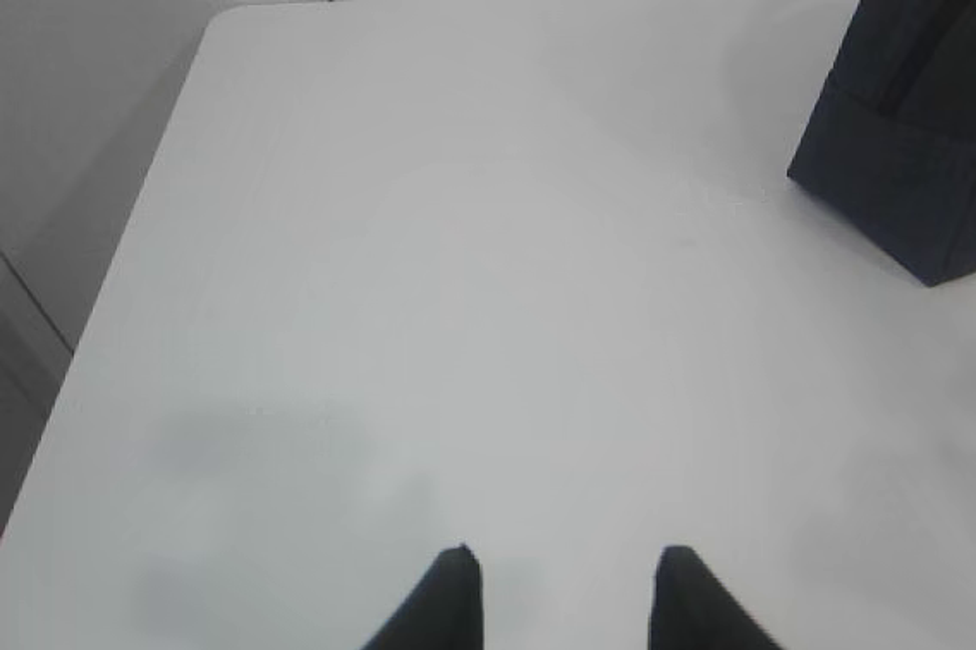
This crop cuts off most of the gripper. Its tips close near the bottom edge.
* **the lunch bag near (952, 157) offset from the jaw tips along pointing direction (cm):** 35.1
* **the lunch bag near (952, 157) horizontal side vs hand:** right
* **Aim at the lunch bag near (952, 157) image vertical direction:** up
